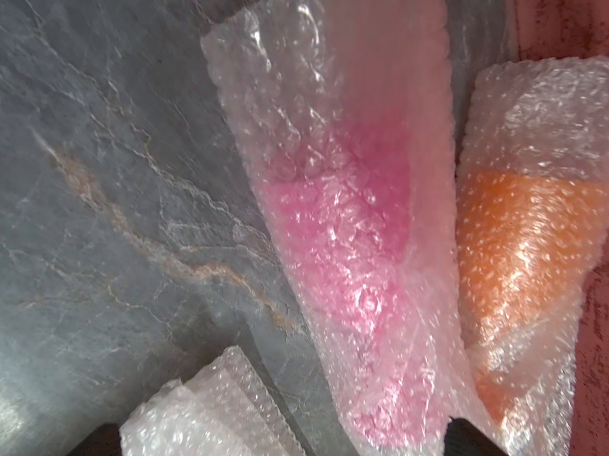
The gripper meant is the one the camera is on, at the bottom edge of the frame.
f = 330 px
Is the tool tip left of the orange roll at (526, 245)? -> yes
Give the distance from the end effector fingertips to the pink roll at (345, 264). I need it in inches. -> 2.8 in, roughly.
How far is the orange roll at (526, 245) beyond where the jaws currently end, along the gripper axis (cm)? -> Roughly 12.1 cm ahead of the tips.
